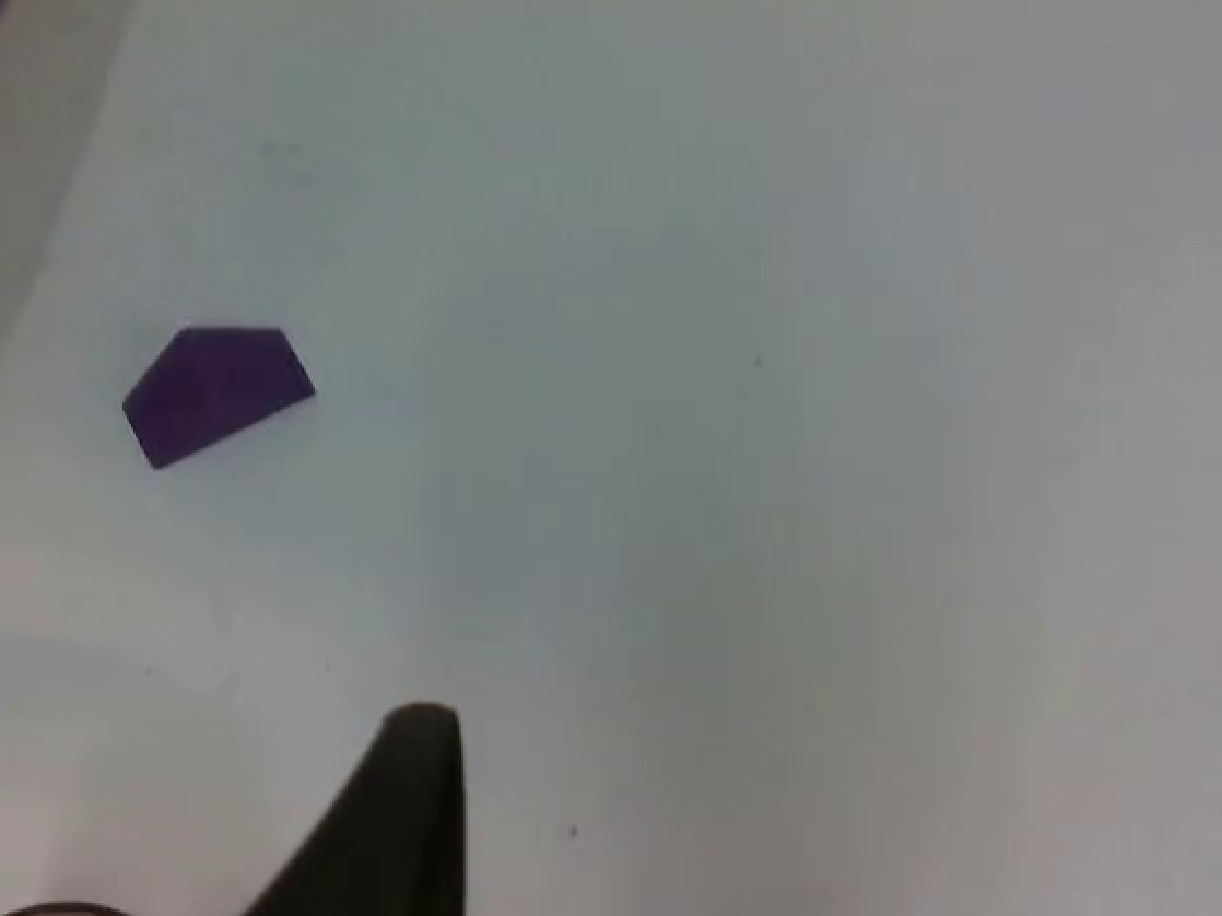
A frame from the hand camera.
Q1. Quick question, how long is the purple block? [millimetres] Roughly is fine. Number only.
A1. 59

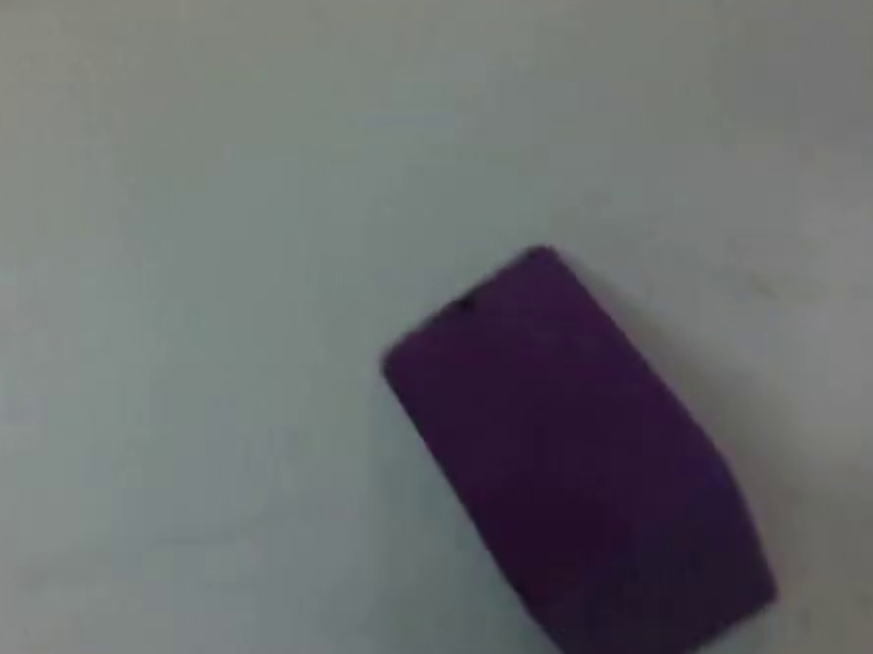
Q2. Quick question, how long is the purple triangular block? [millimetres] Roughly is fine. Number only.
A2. 60

